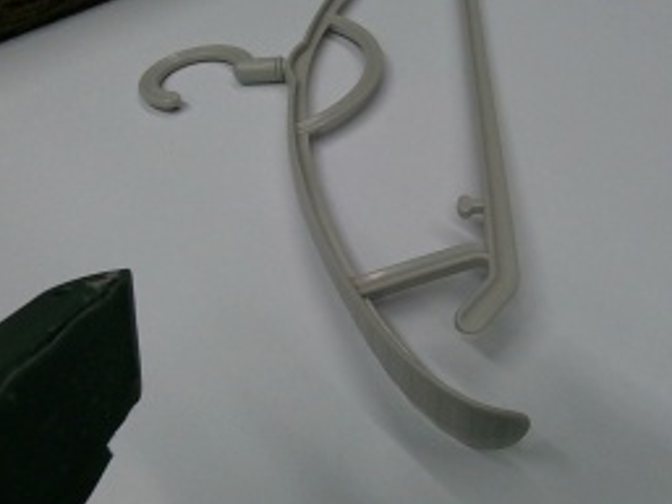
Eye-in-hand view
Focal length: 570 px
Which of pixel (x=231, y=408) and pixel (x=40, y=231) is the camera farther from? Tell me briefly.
Checking pixel (x=231, y=408) against pixel (x=40, y=231), the farther from the camera turns out to be pixel (x=40, y=231).
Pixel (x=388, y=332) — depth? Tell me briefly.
Relative to the camera, pixel (x=388, y=332) sits at a depth of 19.0 cm.
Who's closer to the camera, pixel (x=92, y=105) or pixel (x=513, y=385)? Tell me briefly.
In the depth comparison of pixel (x=92, y=105) and pixel (x=513, y=385), the closer one is pixel (x=513, y=385).
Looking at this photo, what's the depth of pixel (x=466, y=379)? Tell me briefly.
The camera is separated from pixel (x=466, y=379) by 18.4 cm.
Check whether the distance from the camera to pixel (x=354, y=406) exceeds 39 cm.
no
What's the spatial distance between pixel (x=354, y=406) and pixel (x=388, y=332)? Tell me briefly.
Going straight from pixel (x=354, y=406) to pixel (x=388, y=332) covers 2.6 cm.
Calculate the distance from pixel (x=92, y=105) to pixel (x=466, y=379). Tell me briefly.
The distance from pixel (x=92, y=105) to pixel (x=466, y=379) is 24.4 cm.
